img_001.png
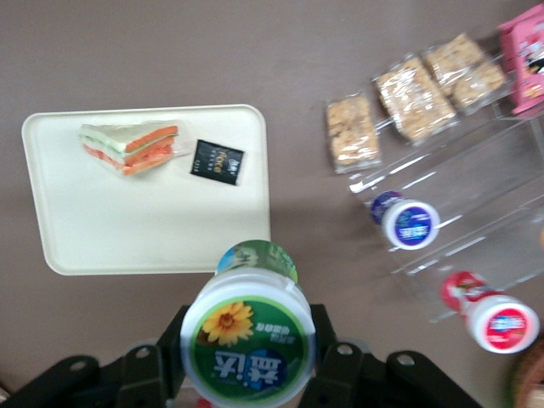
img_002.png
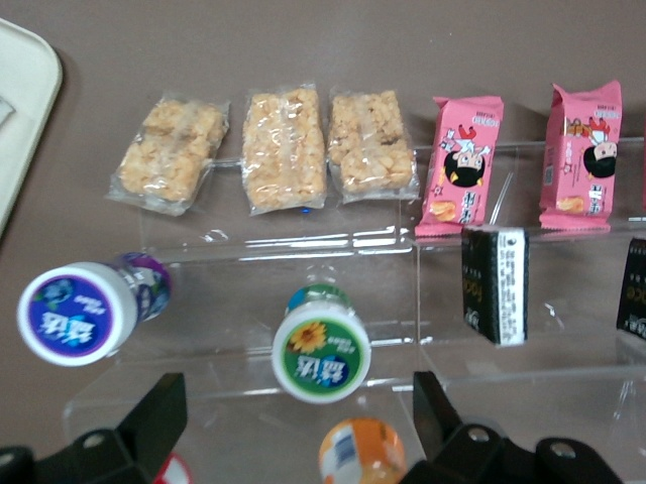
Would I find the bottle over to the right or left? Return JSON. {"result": "left"}
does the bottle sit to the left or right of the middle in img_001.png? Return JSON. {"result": "right"}
